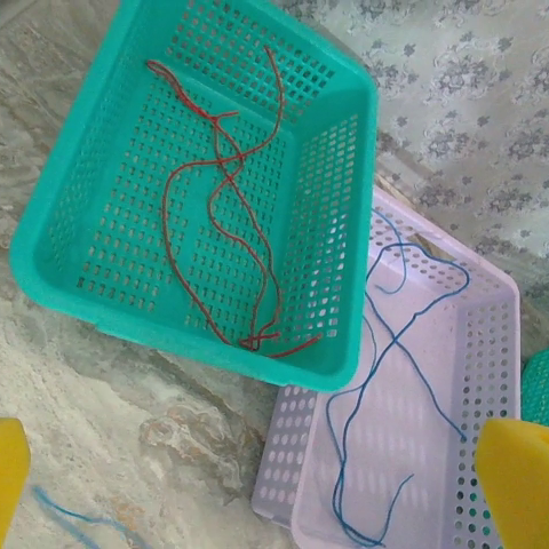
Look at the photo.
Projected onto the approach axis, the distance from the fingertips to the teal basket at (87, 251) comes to 286 millimetres.
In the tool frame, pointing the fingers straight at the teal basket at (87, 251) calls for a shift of 139 millimetres to the left and 75 millimetres down.
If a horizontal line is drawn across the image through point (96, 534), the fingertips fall above it.
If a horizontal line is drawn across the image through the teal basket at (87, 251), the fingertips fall below it.
